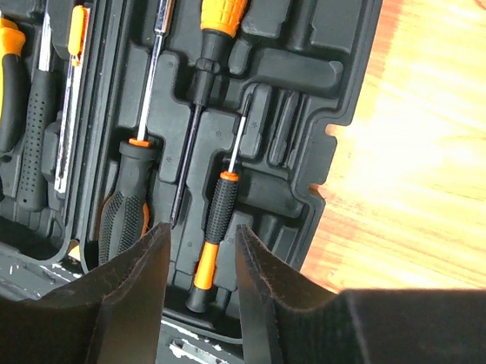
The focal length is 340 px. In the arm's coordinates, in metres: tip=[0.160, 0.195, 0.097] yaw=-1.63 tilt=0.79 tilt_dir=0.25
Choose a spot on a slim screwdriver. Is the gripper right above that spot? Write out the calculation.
Slim screwdriver: pixel (220, 215)
Going straight down, the gripper lands at: (234, 209)
Offset right in the picture: about -0.009 m
Offset up in the picture: about -0.004 m
Picture right, in the arm's axes = (cos(yaw), sin(yaw)) = (cos(-1.63), sin(-1.63)) = (-0.059, -0.998)
Picture up, in the arm's axes = (-sin(yaw), cos(yaw)) = (0.998, -0.059)
Move = offset right * picture right + offset up * picture up = -0.009 * (-0.059, -0.998) + (-0.004) * (0.998, -0.059) = (-0.003, 0.009) m
Target = tip + move = (0.160, 0.195) + (-0.003, 0.009) = (0.157, 0.204) m
Length of the move = sqrt((-0.003)^2 + 0.009^2) = 0.009 m
Lined up (within 0.02 m)? 0.009 < 0.02, so yes
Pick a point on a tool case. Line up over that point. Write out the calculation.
Tool case: pixel (302, 43)
Going straight down, the gripper lands at: (234, 209)
Offset right in the picture: about 0.037 m
Offset up in the picture: about 0.094 m
Picture right, in the arm's axes = (cos(yaw), sin(yaw)) = (cos(-1.63), sin(-1.63)) = (-0.059, -0.998)
Picture up, in the arm's axes = (-sin(yaw), cos(yaw)) = (0.998, -0.059)
Move = offset right * picture right + offset up * picture up = 0.037 * (-0.059, -0.998) + 0.094 * (0.998, -0.059) = (0.092, -0.042) m
Target = tip + move = (0.160, 0.195) + (0.092, -0.042) = (0.252, 0.153) m
Length of the move = sqrt(0.092^2 + (-0.042)^2) = 0.101 m
Lined up to begin with (within 0.02 m)? 0.101 >= 0.02, so no
